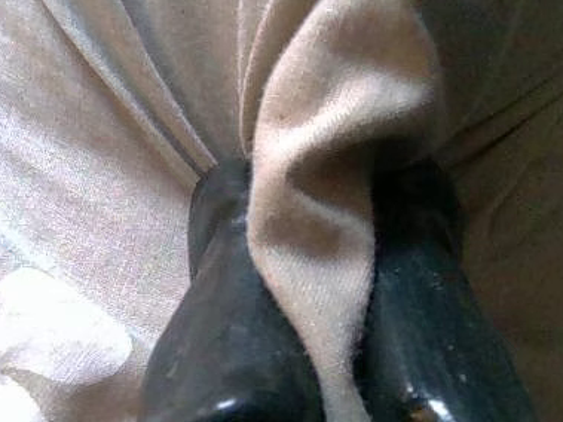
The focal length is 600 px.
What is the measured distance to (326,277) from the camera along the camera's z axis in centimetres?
5.7

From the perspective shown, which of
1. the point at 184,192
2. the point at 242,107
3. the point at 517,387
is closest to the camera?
the point at 517,387

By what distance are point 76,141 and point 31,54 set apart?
0.049 ft

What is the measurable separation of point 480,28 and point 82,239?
0.211 feet

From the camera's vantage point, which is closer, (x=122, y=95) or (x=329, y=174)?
(x=329, y=174)

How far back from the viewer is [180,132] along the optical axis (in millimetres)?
88

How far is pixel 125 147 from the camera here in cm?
9.4

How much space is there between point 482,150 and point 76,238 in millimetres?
66

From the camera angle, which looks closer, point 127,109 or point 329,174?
point 329,174

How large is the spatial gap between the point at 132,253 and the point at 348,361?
0.049 m

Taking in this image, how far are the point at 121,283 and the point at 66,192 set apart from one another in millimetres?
17

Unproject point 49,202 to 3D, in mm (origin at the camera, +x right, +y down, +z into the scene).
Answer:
(-36, -1, 94)

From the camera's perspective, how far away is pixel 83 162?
95mm

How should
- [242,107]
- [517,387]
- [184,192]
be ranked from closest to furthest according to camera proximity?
1. [517,387]
2. [242,107]
3. [184,192]

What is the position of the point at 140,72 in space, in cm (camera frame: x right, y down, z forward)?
(-2.0, -2.0, 8.8)

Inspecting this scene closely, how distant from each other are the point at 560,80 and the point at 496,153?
0.051 feet

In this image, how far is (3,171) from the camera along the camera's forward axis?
0.093 m

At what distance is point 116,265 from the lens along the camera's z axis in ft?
0.304

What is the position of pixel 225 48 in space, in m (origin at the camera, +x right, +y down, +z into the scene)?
(-0.008, -0.022, 0.083)

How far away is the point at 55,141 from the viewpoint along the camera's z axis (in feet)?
0.310

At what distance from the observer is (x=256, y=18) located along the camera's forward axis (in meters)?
0.073

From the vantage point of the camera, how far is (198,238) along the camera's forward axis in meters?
0.071

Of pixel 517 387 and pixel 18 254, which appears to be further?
pixel 18 254
